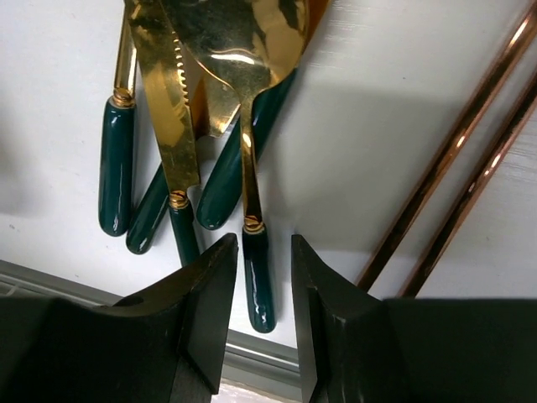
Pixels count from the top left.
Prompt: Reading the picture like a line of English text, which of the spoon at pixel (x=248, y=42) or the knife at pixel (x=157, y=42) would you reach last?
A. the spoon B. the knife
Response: A.

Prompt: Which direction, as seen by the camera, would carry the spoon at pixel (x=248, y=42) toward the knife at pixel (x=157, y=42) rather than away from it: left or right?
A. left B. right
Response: A.

